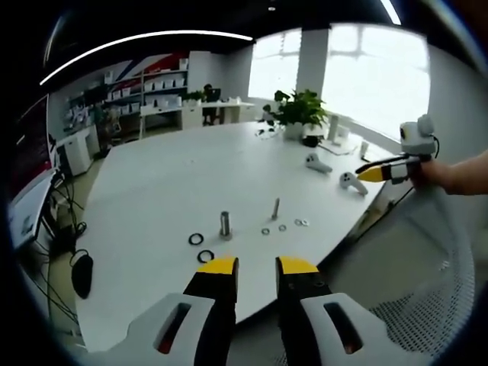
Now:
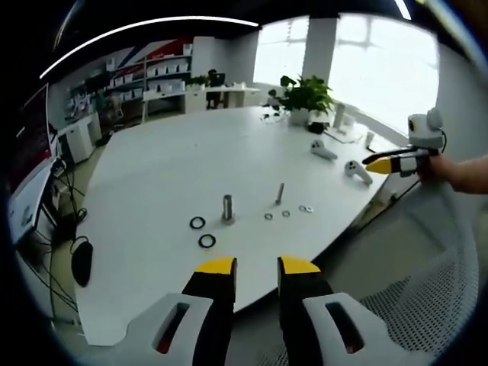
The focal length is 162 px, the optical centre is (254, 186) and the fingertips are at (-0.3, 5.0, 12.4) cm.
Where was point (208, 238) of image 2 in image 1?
[207, 253]
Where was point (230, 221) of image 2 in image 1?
[228, 237]
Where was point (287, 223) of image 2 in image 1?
[284, 237]
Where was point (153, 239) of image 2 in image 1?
[152, 255]
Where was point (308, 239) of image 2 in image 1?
[305, 251]
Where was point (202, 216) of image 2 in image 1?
[200, 232]
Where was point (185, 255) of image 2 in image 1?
[183, 270]
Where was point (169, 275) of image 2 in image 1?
[167, 288]
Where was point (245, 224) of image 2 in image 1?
[242, 239]
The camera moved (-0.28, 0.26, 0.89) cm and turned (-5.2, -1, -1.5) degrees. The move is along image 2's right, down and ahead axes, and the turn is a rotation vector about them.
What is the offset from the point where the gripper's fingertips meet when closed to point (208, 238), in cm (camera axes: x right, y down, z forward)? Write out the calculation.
Same point in image 1: (207, 253)
Lens distortion: small
Without the rotation = (207, 253) rotated by (5.2, 1, 1.5) degrees = (210, 235)
Parallax in y = 235 − 238 = -3 px, too small to triangulate
Depth ≈ 30.5 cm
Right of the camera ≈ -9.3 cm
Down from the camera ≈ 10.4 cm
Offset = (right, down, depth) − fingertips = (-9.3, 10.4, 30.5) − (-0.3, 5.0, 12.4) = (-9.0, 5.4, 18.1) cm
Between the fingers? no
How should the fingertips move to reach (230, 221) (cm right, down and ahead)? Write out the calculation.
Same point in image 1: (228, 237)
Lens distortion: small
Without the rotation = (228, 237) rotated by (5.2, 1, 1.5) degrees = (230, 220)
Parallax in y = 220 − 221 = -1 px, too small to triangulate
Depth ≈ 34.2 cm
Right of the camera ≈ -5.2 cm
Down from the camera ≈ 7.6 cm
Offset = (right, down, depth) − fingertips = (-5.2, 7.6, 34.2) − (-0.3, 5.0, 12.4) = (-4.9, 2.6, 21.8) cm
Between the fingers? no
